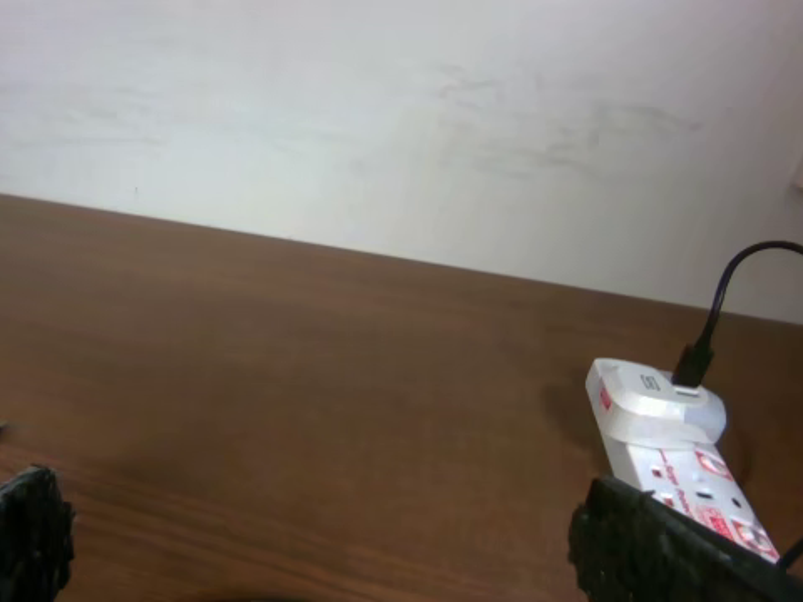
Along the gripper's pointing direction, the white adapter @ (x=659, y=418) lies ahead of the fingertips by 8 inches.
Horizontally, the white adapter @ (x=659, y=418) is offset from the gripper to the right.
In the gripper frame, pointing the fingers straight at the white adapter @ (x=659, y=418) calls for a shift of 8 inches to the right and 5 inches down.
